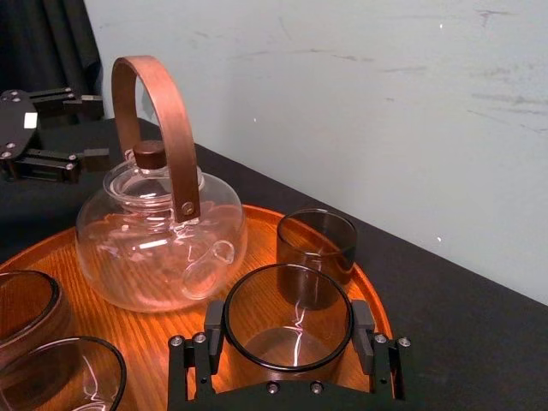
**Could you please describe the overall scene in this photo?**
A clear teapot and several tinted cups are arranged on a round wooden tray, which rests on a dark surface beside a pale, scuffed wall. A black gripper is at the bottom of the view, around one of the cups. Part of another black mechanical device is visible at the left, in front of dark fabric.

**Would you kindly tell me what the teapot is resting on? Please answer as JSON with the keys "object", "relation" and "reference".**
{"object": "teapot", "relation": "on", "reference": "round tray"}

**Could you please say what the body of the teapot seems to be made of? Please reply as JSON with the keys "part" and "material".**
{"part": "teapot body", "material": "clear glass"}

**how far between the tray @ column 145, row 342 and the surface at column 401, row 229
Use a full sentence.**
The real-world distance between the tray @ column 145, row 342 and the surface at column 401, row 229 is approximately 291 millimetres.

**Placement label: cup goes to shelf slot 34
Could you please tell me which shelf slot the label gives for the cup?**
Shelf slot 34

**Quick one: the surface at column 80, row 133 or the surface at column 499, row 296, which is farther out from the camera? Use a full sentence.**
When the surface at column 499, row 296 and the surface at column 80, row 133 are compared by camera distance, the farther is the surface at column 80, row 133.

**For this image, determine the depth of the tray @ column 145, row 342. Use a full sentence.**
The camera sees the tray @ column 145, row 342 at a depth of 252 millimetres.

